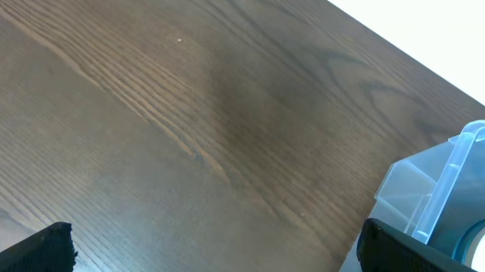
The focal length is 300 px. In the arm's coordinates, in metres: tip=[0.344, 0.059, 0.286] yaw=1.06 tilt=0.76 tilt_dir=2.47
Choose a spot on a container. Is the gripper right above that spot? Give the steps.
Container: pixel (440, 191)
Where the gripper would land: (173, 224)
Error right in the picture ≈ 0.253 m
Error up in the picture ≈ 0.033 m
Picture right, in the arm's axes = (cos(yaw), sin(yaw)) = (cos(1.06), sin(1.06)) = (0.489, 0.872)
Picture up, in the arm's axes = (-sin(yaw), cos(yaw)) = (-0.872, 0.489)
Move = error right × picture right + error up × picture up = 0.253 × (0.489, 0.872) + 0.033 × (-0.872, 0.489) = (0.095, 0.237) m
Goal = tip + move = (0.344, 0.059) + (0.095, 0.237) = (0.439, 0.296) m
Distance to move = √(0.095² + 0.237²) = 0.255 m
Lined up (within 0.02 m)? 0.255 ≥ 0.02, so no
